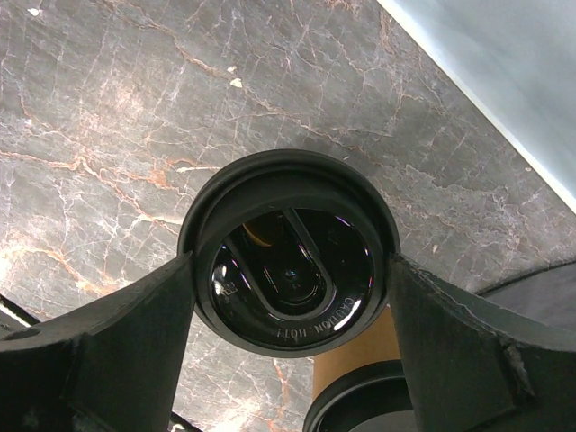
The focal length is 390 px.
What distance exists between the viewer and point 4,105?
22.2cm

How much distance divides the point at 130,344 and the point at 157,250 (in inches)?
6.74

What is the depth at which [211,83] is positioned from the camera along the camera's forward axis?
0.22 m

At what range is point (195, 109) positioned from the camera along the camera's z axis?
0.737 ft

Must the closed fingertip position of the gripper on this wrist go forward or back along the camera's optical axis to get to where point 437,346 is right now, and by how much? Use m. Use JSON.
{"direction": "back", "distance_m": 0.054}

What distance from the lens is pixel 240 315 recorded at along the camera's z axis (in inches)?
5.81

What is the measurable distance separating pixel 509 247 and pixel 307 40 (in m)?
0.19

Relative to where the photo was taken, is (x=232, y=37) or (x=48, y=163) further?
(x=48, y=163)

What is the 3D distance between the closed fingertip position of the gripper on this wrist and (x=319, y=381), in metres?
0.09

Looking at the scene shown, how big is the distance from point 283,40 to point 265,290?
0.465 feet

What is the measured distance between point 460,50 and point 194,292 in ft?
0.63

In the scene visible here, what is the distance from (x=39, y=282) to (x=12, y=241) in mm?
31

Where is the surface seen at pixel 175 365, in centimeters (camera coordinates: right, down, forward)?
(-3.5, 4.6, 12.1)

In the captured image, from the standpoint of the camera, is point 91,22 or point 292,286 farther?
point 91,22

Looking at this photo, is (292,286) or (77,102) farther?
(77,102)

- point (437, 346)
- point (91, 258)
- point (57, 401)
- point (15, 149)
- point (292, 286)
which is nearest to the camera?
point (57, 401)

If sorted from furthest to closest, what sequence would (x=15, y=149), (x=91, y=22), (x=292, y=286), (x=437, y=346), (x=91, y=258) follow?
(x=91, y=258), (x=15, y=149), (x=91, y=22), (x=292, y=286), (x=437, y=346)

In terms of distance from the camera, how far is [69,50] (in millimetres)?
214

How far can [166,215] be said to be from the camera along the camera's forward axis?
0.24 meters

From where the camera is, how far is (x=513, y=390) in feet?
0.20

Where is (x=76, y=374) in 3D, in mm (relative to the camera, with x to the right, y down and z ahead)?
(-37, 28, 68)

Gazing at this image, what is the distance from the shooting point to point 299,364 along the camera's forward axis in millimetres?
284

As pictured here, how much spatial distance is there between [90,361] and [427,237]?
22.2cm

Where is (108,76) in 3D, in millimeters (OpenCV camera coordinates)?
(-100, -78, 218)

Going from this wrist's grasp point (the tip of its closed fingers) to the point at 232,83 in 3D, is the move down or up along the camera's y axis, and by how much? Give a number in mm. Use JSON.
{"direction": "up", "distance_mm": 92}

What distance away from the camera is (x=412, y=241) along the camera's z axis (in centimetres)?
25.4

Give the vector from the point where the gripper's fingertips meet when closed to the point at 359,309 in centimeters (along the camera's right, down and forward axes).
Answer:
(2.6, 1.8, -0.1)
